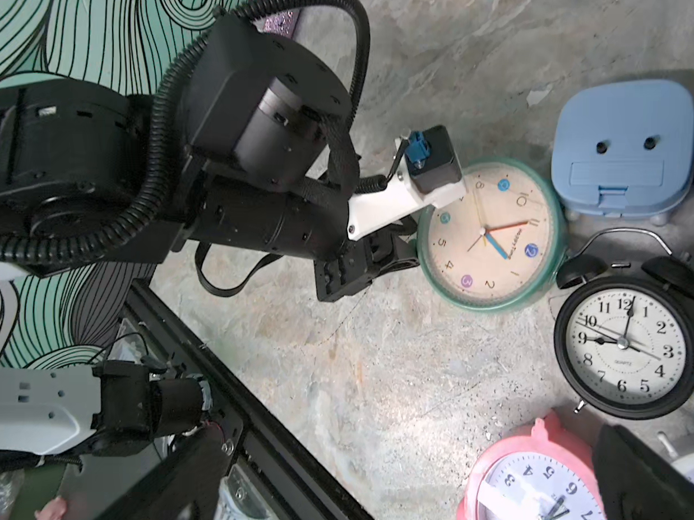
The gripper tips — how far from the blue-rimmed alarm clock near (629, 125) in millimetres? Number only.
270
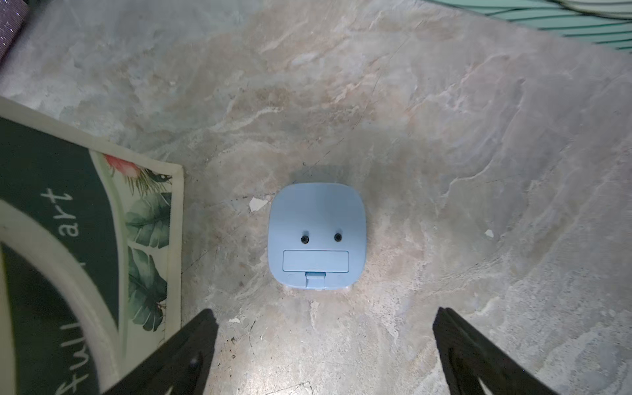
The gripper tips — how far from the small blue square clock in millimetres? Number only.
111
